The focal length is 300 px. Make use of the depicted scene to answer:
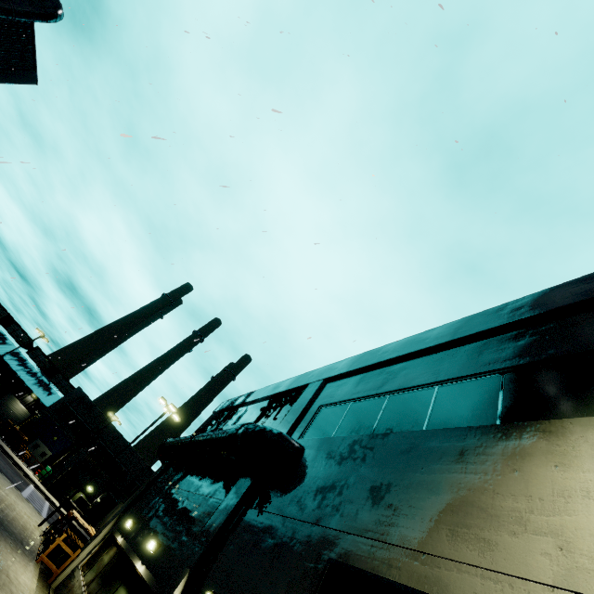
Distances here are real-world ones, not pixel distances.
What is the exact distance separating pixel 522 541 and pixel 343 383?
7.23 metres

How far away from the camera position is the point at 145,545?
411 inches

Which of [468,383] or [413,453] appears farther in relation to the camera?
[468,383]

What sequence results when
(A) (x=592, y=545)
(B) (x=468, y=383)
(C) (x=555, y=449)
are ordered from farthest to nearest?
1. (B) (x=468, y=383)
2. (C) (x=555, y=449)
3. (A) (x=592, y=545)

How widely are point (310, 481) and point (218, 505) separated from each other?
13.2 feet

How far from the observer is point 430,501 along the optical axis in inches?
188

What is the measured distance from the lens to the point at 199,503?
10383 millimetres

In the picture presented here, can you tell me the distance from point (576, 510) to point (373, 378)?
6.14 metres

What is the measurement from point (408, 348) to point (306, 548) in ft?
18.7

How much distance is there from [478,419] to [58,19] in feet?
93.4

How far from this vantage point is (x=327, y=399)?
10547mm

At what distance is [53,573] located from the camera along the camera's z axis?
1426cm

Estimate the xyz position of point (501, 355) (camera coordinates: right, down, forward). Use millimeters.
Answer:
(4503, 1276, 6535)

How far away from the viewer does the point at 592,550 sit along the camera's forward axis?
313 centimetres

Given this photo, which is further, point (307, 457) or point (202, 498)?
point (202, 498)

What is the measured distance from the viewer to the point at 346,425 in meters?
8.55

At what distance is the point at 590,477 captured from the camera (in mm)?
3660

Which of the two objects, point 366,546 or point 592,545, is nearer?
point 592,545

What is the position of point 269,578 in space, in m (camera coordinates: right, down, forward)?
(-0.52, 5.33, 5.62)

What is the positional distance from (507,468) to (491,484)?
34cm

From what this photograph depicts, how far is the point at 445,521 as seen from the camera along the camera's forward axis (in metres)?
4.38

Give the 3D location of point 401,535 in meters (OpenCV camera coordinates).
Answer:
(1.63, 3.72, 4.64)

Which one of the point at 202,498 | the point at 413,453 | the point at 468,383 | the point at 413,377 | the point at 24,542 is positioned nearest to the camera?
the point at 413,453
